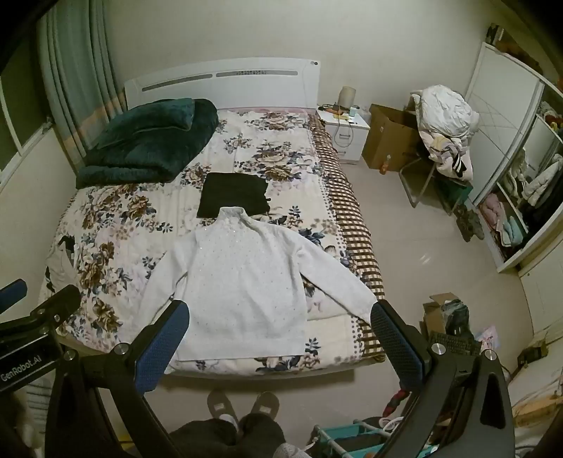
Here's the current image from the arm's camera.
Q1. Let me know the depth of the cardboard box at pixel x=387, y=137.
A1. Around 1.6 metres.

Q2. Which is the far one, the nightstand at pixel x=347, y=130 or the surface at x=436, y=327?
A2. The nightstand at pixel x=347, y=130.

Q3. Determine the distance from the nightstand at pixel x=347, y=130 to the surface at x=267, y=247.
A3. Around 1.4 metres.

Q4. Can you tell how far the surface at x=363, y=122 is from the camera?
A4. Around 1.6 metres.

